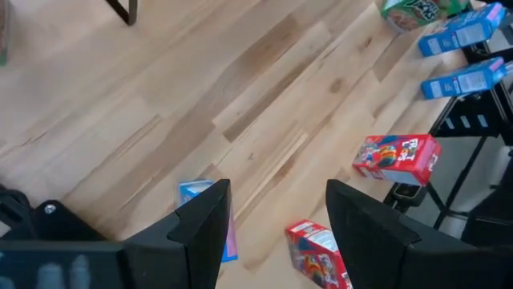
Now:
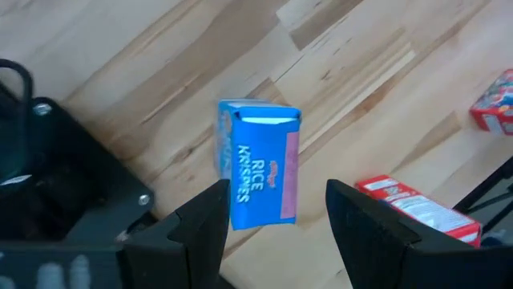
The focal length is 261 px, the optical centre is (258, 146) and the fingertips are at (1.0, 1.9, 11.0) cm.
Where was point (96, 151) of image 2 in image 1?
[89, 233]
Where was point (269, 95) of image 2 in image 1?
[213, 175]
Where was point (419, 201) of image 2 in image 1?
[325, 233]
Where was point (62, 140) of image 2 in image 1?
[64, 229]
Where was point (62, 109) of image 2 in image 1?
[63, 205]
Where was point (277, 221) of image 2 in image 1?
[226, 258]
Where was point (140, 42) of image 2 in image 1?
[121, 150]
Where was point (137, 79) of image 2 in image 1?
[118, 176]
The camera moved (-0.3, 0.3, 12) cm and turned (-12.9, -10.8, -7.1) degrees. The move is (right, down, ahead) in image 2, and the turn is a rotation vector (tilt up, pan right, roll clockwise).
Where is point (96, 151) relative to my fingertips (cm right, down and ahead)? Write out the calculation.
In image 1: (89, 233)
Lens distortion: small
Without the rotation = (89, 233) rotated by (12.9, 10.8, 7.1) degrees = (152, 151)
Parallax in x = 152 − 96 = 56 px
Pixels from centre = 152 − 258 = -106 px
Depth = (focal length × move right − pixels from centre × move ahead) / parallax = (261 × (-0.3) − (-106) × 12) / 56 = (-78.3 − (-1272)) / 56 = 1193.7 / 56 = 21.3 cm
Right of the camera = (x − centre x) × depth / focal length = (96 − 258) × 21.3 / 261 = -13.2 cm
Down from the camera = (y − centre y) × depth / focal length = (151 − 146) × 21.3 / 261 = 0.4 cm
Offset = (right, down, depth) − fingertips = (-13.2, 0.4, 21.3) − (1.0, 1.9, 11.0) = (-14.2, -1.5, 10.3) cm
Is that point where the fingertips would close? no
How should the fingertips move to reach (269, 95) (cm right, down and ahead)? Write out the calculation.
In image 1: (213, 175)
Lens distortion: small, but the point shifts too little to triangulate reliably
Depth ≈ 26.4 cm
Right of the camera = (x − centre x) × depth / focal length = (269 − 258) × 26.4 / 261 = 1.1 cm
Down from the camera = (y − centre y) × depth / focal length = (95 − 146) × 26.4 / 261 = -5.2 cm
Offset = (right, down, depth) − fingertips = (1.1, -5.2, 26.4) − (1.0, 1.9, 11.0) = (0.1, -7.1, 15.4) cm
Is that point where the fingertips would close? no
